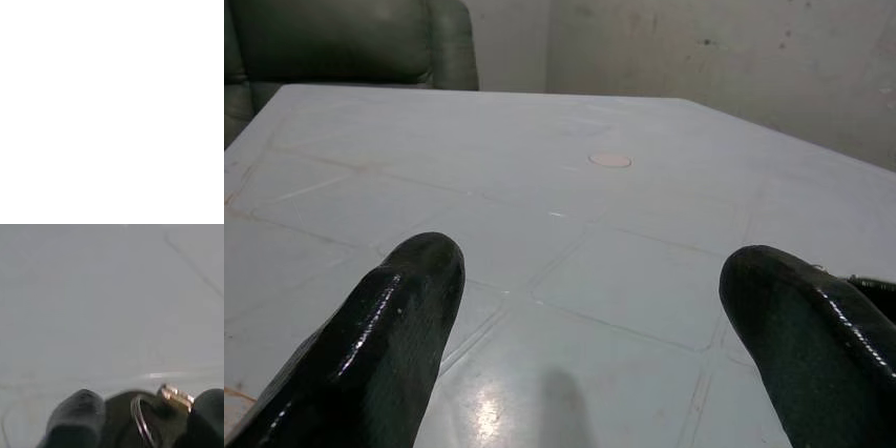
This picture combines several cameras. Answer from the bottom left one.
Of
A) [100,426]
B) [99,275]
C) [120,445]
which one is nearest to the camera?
[100,426]

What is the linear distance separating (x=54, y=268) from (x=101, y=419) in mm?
109

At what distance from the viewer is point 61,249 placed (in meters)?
0.200

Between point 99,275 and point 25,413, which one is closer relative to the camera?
point 25,413

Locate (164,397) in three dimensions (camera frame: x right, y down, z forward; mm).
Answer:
(16, 19, 128)

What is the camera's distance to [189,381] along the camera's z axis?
0.464 feet

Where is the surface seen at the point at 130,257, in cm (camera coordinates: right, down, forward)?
(0.8, -3.6, 20.4)

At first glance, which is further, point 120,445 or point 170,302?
point 170,302

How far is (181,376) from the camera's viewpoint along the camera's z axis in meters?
0.143

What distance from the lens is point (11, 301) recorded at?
165 mm

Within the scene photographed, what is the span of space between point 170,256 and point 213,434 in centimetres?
14.2

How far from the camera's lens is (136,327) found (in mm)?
163

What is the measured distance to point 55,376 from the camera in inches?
5.36

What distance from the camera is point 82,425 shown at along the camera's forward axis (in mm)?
83

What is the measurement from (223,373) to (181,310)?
3.8 cm

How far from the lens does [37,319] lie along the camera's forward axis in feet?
0.520

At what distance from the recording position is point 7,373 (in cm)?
13.5

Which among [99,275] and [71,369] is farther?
[99,275]

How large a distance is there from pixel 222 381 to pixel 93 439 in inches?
3.06

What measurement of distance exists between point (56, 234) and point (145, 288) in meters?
0.056

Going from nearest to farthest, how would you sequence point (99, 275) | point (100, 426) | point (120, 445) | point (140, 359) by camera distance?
point (100, 426) → point (120, 445) → point (140, 359) → point (99, 275)

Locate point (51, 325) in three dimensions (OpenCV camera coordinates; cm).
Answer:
(-2.2, -0.4, 15.7)

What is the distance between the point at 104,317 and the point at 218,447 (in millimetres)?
94
